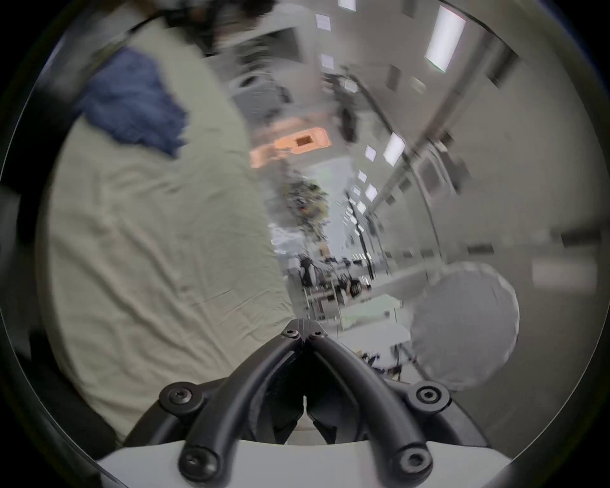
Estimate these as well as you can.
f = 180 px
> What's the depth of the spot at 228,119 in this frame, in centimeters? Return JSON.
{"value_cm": 60.6}
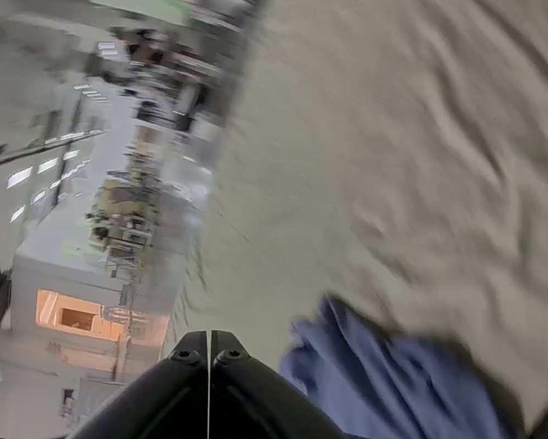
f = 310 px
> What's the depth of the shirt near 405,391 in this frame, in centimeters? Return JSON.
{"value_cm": 28.3}
